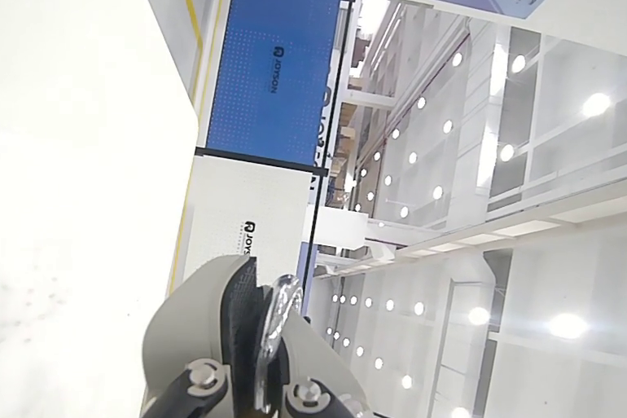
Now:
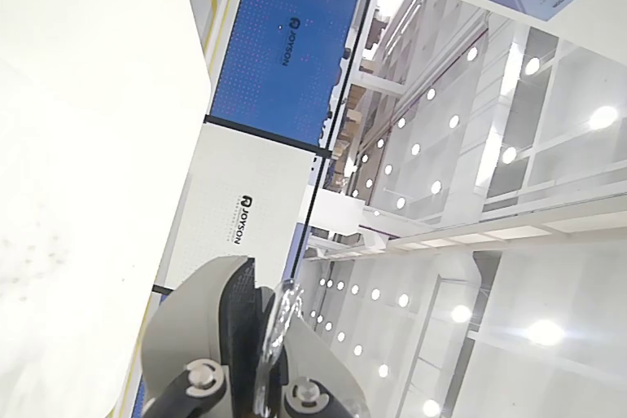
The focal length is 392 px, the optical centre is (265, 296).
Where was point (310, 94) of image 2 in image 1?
[301, 116]
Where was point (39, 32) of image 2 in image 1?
[19, 90]
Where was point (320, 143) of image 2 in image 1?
[316, 163]
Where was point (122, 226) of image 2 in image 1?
[121, 263]
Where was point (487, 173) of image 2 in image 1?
[487, 172]
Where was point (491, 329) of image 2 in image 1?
[511, 328]
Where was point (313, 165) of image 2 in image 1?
[312, 185]
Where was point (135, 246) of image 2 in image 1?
[137, 280]
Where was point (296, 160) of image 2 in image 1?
[295, 181]
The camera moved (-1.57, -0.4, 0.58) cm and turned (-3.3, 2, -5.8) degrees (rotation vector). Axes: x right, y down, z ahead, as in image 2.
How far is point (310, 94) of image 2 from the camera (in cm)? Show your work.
Same point in image 1: (301, 116)
Lens distortion: small
With the camera's turn undone = (301, 116) rotated by (3.3, -2, 5.8) degrees = (308, 93)
Disparity in x = 308 − 310 = -2 px, too small to triangulate
Depth ≈ 297.4 cm
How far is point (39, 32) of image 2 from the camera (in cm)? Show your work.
Same point in image 1: (19, 90)
Lens distortion: too large to triangulate
Depth ≈ 20.6 cm
